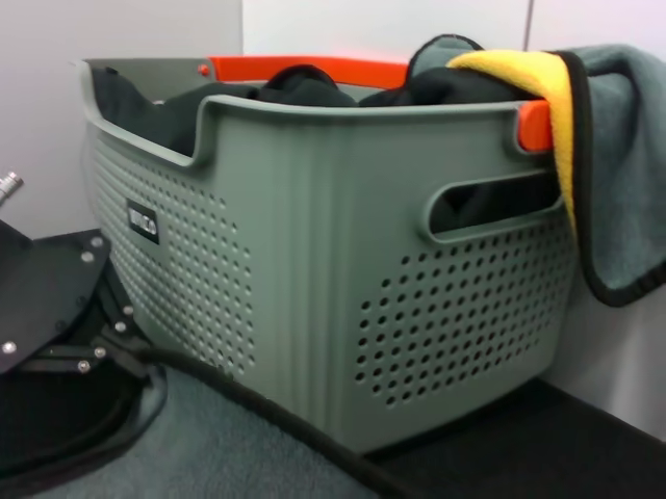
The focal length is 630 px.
| the storage box at (313, 260) distance from viewpoint | 11.0 in |
| the spot at pixel (579, 97) vs the spot at pixel (110, 82) nearer | the spot at pixel (579, 97) |
| the spot at pixel (611, 98) depth value | 12.6 in |
| viewer distance to the spot at pixel (467, 410) | 14.7 in |
